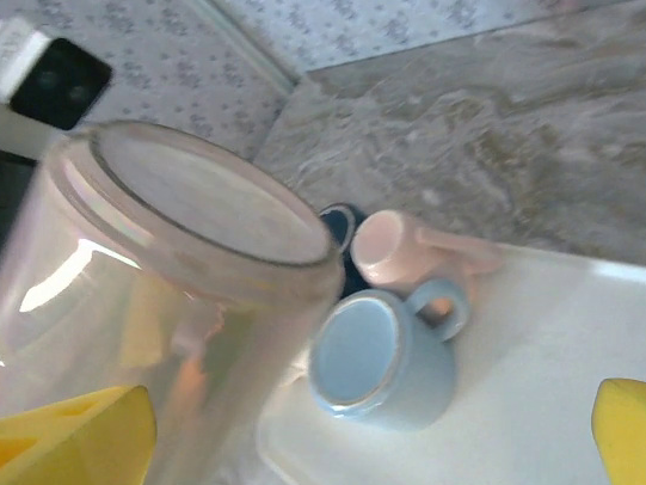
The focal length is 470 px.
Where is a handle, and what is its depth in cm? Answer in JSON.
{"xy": [432, 289], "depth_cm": 36.6}
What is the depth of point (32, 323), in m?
0.098
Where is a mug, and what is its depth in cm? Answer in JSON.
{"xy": [382, 367], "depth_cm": 33.8}
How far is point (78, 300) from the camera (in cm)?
9.6
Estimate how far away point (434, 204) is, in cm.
51.3
